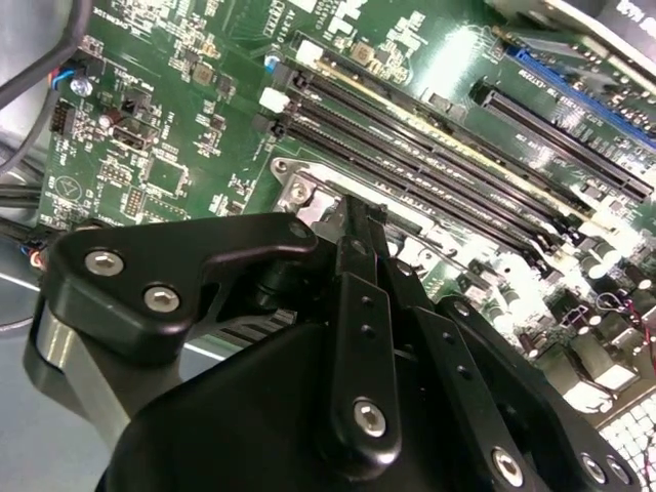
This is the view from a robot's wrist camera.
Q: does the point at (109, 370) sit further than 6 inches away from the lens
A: No
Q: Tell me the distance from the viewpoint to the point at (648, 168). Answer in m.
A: Approximately 0.178 meters
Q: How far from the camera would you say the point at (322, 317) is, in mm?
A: Approximately 96 millimeters
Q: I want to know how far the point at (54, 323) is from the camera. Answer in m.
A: Approximately 0.070 meters
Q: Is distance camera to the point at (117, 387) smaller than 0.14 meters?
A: Yes
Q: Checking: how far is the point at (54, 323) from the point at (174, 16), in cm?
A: Approximately 13.0 centimeters
